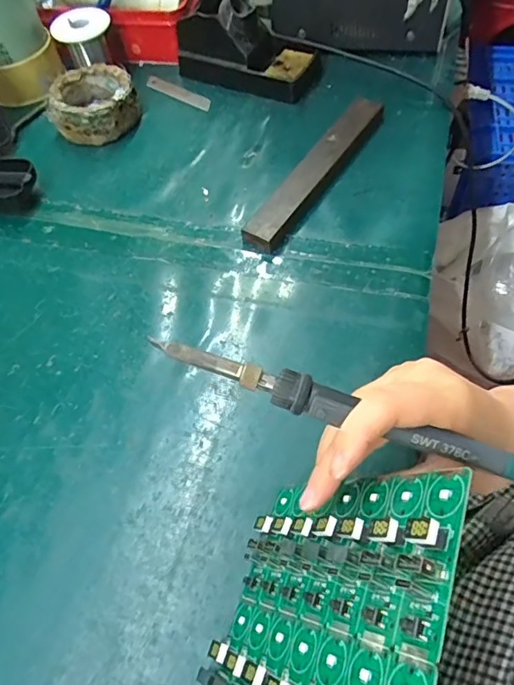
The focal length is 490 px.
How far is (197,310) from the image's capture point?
0.396 meters

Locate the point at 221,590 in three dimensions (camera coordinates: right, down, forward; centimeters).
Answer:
(-2.1, 14.6, 28.8)

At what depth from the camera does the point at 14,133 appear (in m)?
0.522

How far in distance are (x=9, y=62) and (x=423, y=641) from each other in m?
0.622

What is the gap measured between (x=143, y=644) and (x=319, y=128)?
18.04 inches

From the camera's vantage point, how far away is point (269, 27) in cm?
55.8

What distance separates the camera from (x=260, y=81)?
20.60 inches

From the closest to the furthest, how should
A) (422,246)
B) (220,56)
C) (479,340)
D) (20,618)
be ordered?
1. (20,618)
2. (422,246)
3. (220,56)
4. (479,340)

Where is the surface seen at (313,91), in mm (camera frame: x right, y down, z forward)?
(62, -272, 531)

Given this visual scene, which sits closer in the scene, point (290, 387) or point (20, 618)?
point (290, 387)

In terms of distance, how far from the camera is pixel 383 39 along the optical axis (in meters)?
0.530

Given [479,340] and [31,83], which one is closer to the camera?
[31,83]

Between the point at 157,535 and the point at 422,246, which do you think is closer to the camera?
the point at 157,535

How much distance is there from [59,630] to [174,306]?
23.2 centimetres

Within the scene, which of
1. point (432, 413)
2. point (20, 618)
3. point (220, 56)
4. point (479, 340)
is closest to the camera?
point (432, 413)

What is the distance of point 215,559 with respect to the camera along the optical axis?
0.297m

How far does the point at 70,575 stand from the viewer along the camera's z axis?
0.973 feet

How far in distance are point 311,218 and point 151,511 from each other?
0.900ft

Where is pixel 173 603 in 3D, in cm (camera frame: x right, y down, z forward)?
(-4.9, 15.3, 28.7)

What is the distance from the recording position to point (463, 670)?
11.40 inches

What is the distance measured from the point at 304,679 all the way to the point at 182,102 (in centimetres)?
53.9

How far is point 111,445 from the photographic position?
0.341 meters

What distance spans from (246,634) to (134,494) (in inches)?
4.41
